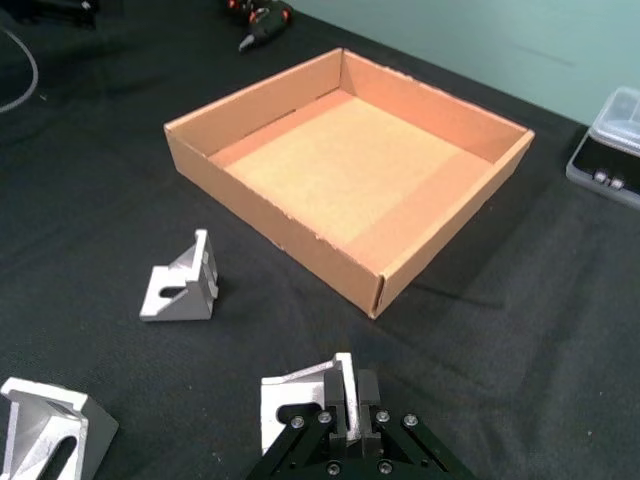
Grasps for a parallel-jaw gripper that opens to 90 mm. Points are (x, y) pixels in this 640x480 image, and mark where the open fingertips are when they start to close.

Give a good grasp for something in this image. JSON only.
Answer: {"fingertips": [[143, 276], [240, 287]]}

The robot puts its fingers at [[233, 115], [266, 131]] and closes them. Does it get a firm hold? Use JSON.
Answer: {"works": true}

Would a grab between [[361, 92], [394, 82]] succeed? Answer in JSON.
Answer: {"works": false, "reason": "off_balance"}

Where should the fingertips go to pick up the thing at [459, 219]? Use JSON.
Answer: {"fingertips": [[255, 263], [305, 220]]}

